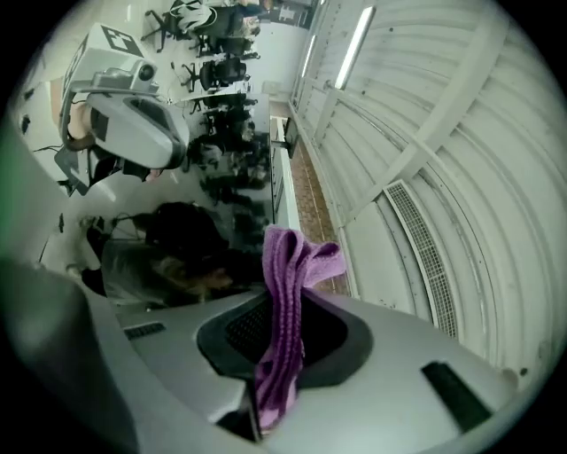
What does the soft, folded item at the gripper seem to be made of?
It seems to be made of a textured woven fabric, like a towel.
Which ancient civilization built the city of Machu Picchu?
Machu Picchu was built by the Inca civilization in the 15th century.
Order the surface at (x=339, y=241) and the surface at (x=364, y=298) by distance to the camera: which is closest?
The surface at (x=364, y=298)
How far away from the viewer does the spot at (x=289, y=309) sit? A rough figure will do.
Around 3 inches
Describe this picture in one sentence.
A sideways wide-angle view from a robot gripper shows a purple cloth at the gripper, with office chairs, people and another pale device in a large white room behind it.
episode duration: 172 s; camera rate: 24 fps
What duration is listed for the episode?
The episode duration is listed as 172 s.
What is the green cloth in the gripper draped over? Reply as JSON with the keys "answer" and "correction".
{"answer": "the dark part of the gripper", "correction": "the cloth is purple, not green"}
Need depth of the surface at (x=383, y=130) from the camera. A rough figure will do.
Around 42 inches
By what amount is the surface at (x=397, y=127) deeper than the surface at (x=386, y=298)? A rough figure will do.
Around 6 inches
